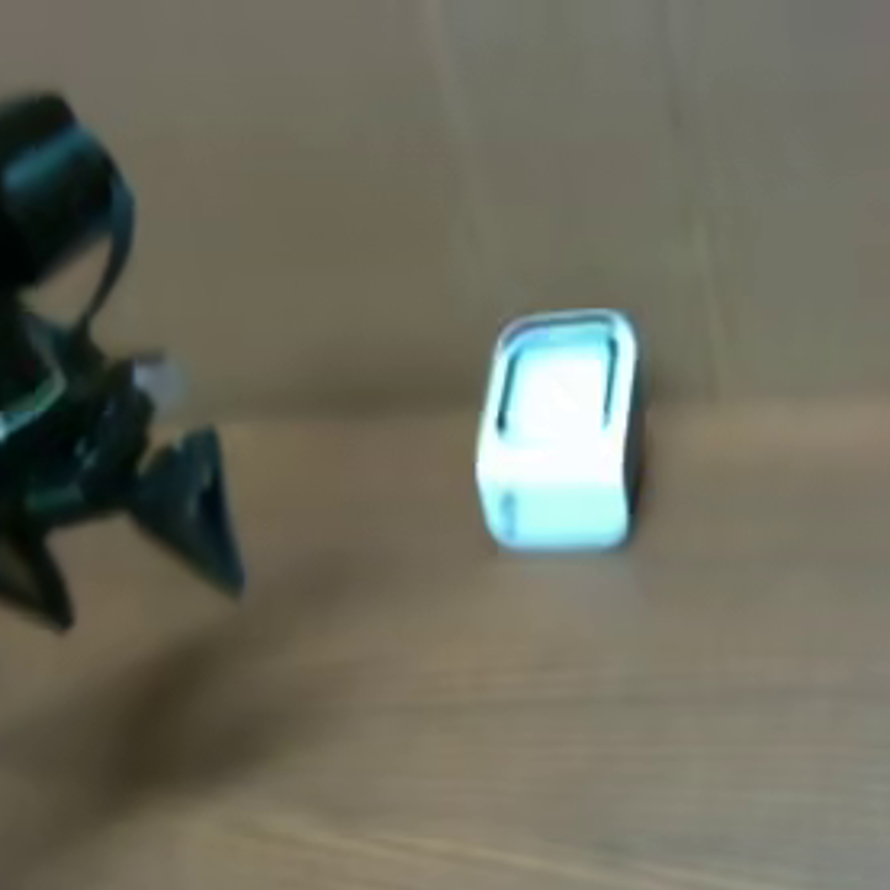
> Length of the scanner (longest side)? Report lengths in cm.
15.4 centimeters
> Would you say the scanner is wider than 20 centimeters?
no
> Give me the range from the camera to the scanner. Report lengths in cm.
61.8 centimeters
